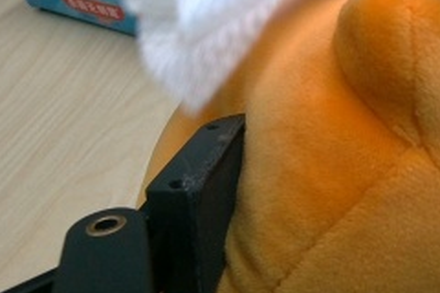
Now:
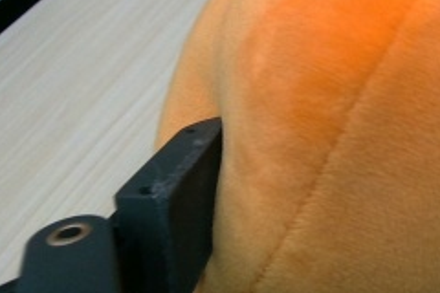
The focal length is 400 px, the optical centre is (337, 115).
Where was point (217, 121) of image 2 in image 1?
on the gripper
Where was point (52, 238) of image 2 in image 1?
on the gripper
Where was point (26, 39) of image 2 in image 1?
out of view
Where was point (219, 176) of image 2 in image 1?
on the gripper
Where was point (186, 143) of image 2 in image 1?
on the gripper
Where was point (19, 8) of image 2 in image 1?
out of view
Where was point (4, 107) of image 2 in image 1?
out of view
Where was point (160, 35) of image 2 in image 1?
out of view
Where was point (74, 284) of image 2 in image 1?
on the gripper
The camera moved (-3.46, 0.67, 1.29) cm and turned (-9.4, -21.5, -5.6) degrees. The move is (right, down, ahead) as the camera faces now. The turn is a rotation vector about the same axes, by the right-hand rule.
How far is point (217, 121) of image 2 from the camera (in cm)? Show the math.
In image 1: it moves with the camera, so can't triangulate
Depth: about 8.9 cm
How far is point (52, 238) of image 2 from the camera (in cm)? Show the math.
In image 1: it moves with the camera, so can't triangulate
Depth: about 6.0 cm
